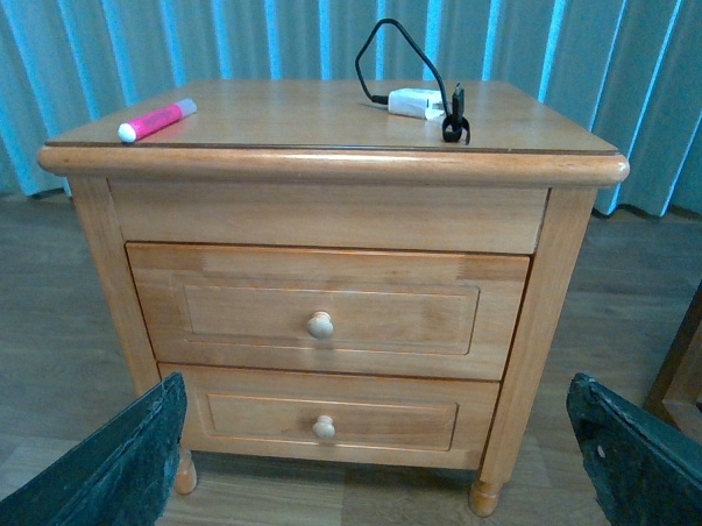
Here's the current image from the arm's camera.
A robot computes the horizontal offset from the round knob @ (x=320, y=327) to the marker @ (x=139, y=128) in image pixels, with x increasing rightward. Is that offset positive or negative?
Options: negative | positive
negative
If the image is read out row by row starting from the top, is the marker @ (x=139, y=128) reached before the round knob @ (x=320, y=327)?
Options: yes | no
yes
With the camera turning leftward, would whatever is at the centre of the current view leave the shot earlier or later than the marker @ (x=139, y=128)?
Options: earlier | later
earlier
